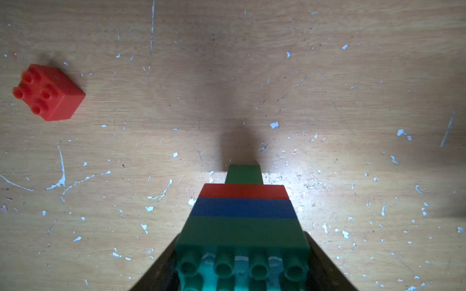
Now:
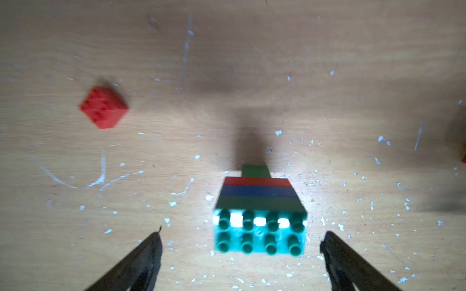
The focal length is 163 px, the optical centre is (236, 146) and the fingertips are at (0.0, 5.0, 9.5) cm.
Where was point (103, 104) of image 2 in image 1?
[46, 89]
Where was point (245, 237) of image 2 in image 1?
[220, 283]
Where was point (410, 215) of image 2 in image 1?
[427, 222]
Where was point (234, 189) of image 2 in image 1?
[211, 204]
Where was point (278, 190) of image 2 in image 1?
[271, 205]
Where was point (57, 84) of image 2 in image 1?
out of view
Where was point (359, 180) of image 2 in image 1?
[370, 181]
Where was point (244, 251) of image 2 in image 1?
out of view
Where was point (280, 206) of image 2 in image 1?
[270, 236]
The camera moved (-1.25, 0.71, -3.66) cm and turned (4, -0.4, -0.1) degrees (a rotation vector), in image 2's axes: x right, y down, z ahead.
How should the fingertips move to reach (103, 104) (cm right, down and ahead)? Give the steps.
In image 1: (46, 89)
Lens distortion: small
With the camera's turn undone = (46, 89) rotated by (-4, 0.4, 0.1) degrees = (53, 102)
Parallax in x = 53 − 103 = -50 px
Pixels from centre = 53 − 236 = -183 px
Depth = (focal length × move right − pixels from centre × move ahead) / parallax = (163 × (-1.25) − (-183) × (-3.66)) / (-50) = (-203.75 − 669.78) / (-50) = -873.53 / (-50) = 17.5 cm
Right of the camera ≈ -14.3 cm
Down from the camera ≈ -4.3 cm
Offset = (right, down, depth) − fingertips = (-14.3, -4.3, 17.5) − (0.0, 5.0, 9.5) = (-14.3, -9.3, 8.0) cm
Would closing now pinch that exact spot? no
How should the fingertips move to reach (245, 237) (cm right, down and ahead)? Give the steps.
In image 1: (220, 283)
Lens distortion: small
With the camera's turn undone = (220, 283) rotated by (-4, 0.4, 0.1) degrees = (220, 304)
Parallax in y = 304 − 237 = 67 px
Pixels from centre = 304 − 146 = 158 px
Depth = (focal length × move down − pixels from centre × move ahead) / parallax = (163 × 0.71 − 158 × (-3.66)) / 67 = (115.73 − (-578.28)) / 67 = 694.01 / 67 = 10.4 cm
Right of the camera ≈ 0.5 cm
Down from the camera ≈ 5.4 cm
Offset = (right, down, depth) − fingertips = (0.5, 5.4, 10.4) − (0.0, 5.0, 9.5) = (0.5, 0.4, 0.9) cm
Would closing now pinch that exact spot? maybe
